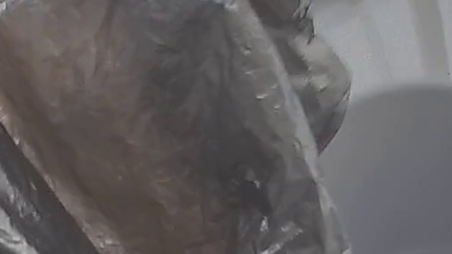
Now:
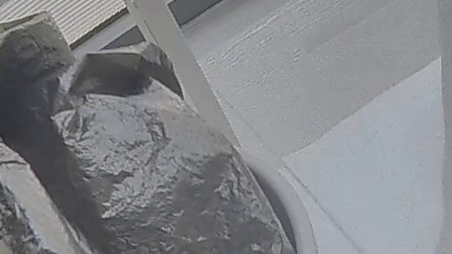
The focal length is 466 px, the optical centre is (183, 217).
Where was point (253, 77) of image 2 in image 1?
[450, 31]
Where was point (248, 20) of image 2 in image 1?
out of view
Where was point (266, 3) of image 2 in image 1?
out of view
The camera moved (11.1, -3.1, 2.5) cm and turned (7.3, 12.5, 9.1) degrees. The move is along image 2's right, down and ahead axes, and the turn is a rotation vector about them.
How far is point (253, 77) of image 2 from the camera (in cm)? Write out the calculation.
In image 1: (450, 31)
Lens distortion: too large to triangulate
Estimated depth ~ 71.8 cm
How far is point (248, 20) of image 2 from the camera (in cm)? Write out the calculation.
In image 1: out of view, so can't triangulate
Estimated depth ~ 81.0 cm
